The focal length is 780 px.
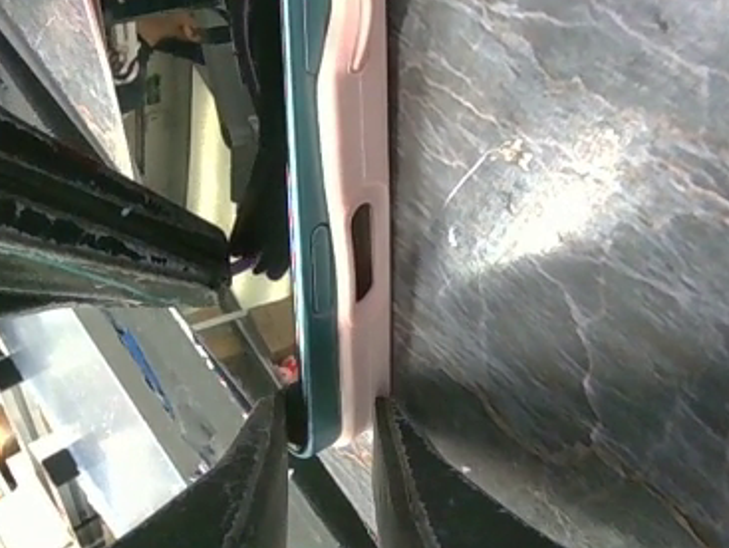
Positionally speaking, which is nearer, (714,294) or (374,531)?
(714,294)

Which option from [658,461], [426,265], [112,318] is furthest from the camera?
[112,318]

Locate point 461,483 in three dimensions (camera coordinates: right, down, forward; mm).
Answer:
(12, 27, 98)

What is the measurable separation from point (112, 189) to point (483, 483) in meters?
0.080

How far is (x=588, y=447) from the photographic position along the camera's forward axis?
0.109 m

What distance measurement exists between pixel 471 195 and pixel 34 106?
0.668ft

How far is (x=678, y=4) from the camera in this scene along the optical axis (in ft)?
0.233

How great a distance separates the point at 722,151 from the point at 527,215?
28 mm

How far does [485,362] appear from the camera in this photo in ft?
0.395

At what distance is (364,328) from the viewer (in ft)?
0.426

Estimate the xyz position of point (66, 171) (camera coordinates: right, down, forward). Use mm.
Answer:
(-43, -15, 110)

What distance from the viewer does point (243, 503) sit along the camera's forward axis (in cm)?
9.1

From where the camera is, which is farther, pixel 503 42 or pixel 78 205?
pixel 78 205

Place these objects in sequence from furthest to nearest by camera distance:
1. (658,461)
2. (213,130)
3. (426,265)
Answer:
(213,130)
(426,265)
(658,461)

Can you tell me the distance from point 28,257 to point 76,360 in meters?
0.320

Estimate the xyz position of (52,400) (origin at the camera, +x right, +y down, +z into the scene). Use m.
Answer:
(-0.240, 0.097, 0.587)

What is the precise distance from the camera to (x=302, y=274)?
0.390 feet

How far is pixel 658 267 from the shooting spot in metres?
0.086

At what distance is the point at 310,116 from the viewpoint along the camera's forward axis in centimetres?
10.3

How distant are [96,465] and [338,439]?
0.464 meters

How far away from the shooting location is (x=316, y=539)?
227mm

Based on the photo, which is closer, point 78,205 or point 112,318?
point 78,205

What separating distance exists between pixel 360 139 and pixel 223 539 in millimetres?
55
